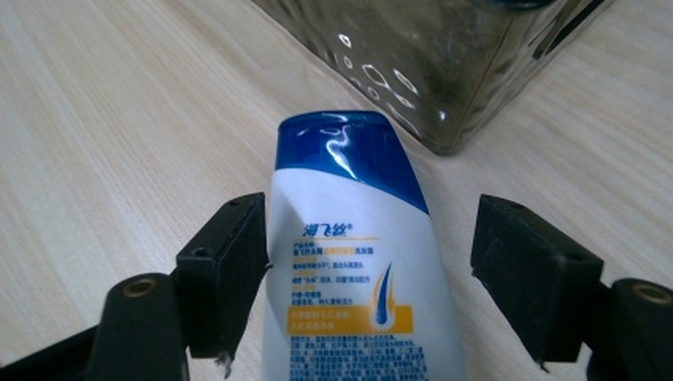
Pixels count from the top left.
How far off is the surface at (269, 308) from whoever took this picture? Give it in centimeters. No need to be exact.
9
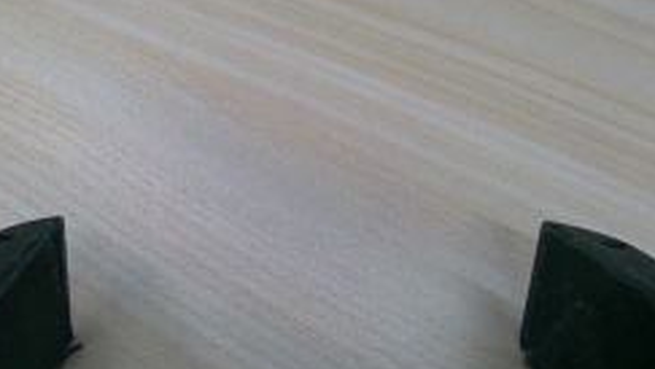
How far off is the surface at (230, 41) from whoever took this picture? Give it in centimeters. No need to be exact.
14
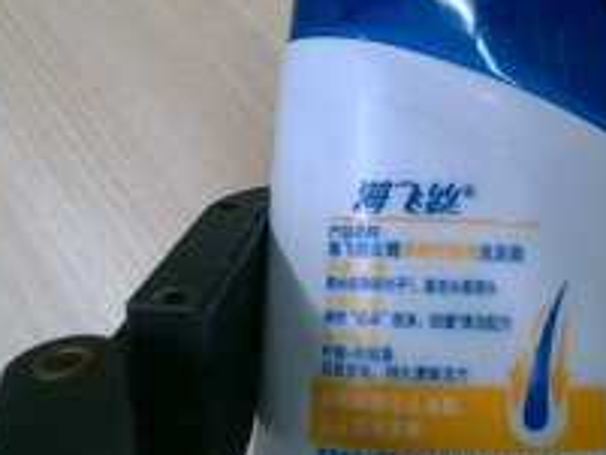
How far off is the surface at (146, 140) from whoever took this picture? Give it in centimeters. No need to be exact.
14
